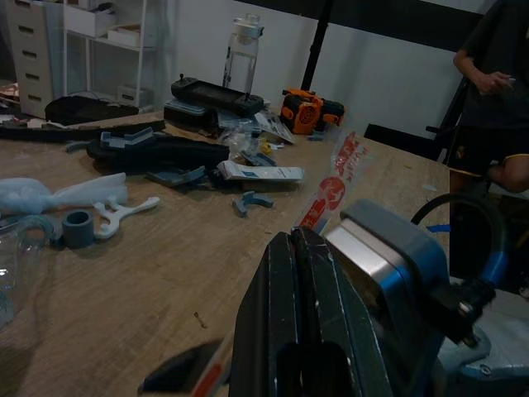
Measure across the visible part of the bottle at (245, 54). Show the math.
Real size ≈ 6.9 cm
Edges: (228, 51), (256, 56)
Size in pixels = √((256 - 228)² + (56 - 51)²) = 28 px
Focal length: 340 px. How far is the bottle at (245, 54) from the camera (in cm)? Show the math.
Distance from the camera = focal length × real size / size in pixels = 340 × 6.9 / 28 = 83.8 cm
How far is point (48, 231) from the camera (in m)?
0.324
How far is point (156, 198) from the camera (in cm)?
43.5
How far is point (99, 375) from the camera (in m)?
0.232
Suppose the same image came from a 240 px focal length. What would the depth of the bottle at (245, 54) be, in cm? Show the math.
Distance from the camera = focal length × real size / size in pixels = 240 × 6.9 / 28 = 59.1 cm
